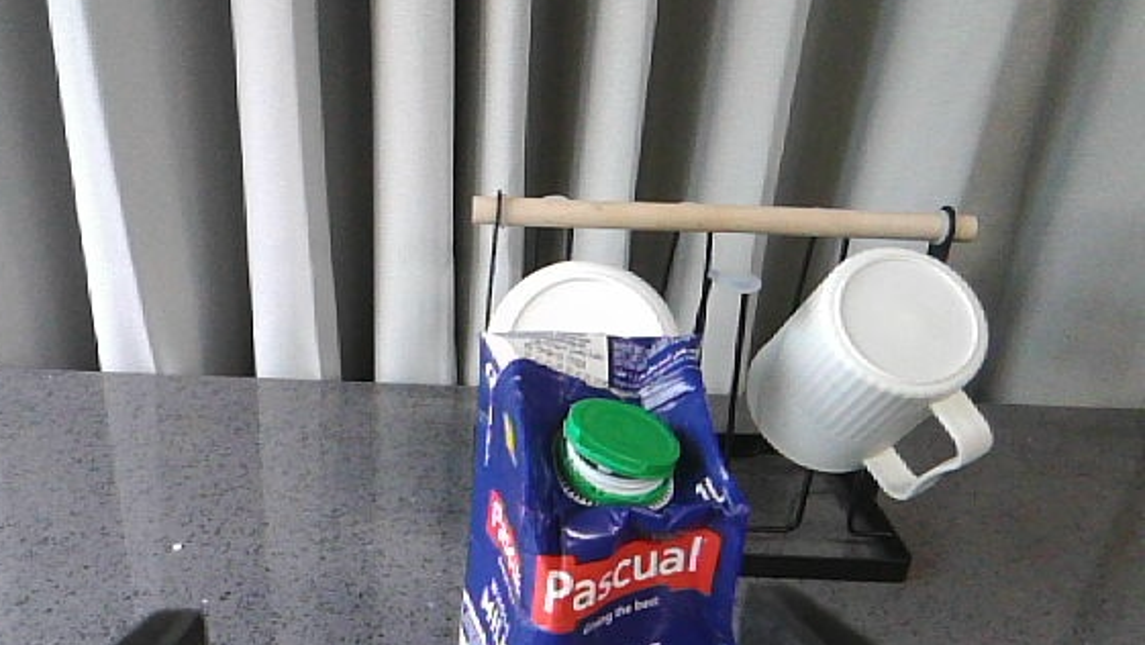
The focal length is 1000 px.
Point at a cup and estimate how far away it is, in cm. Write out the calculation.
Location: (884, 345)
Edges: (811, 468), (971, 293)
Apparent span = sqrt((971 - 811)^2 + (468 - 293)^2) = 237 px
Actual span ≈ 11.3 cm
Distance = focal length * actual span / apparent span = 1000 * 11.3 / 237 = 47.7 cm
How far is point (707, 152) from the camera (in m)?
0.640
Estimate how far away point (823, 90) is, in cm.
63.5
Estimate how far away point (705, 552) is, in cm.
24.8
